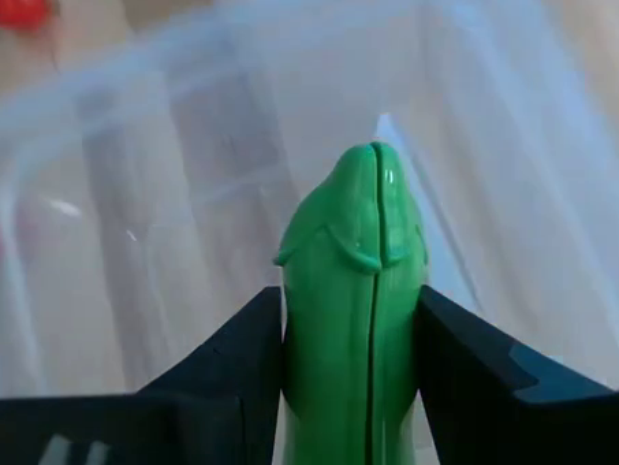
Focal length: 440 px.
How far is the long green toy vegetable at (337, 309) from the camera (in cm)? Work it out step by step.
True size ≈ 2.7 cm
Edge pixels: (286, 309), (416, 309)
Apparent size = 416 - 286 = 130 px
Depth = focal length × true size / apparent size = 440 × 2.7 / 130 = 9.1 cm
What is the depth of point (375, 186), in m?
0.088
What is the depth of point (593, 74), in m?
0.166
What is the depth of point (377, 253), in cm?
8.5
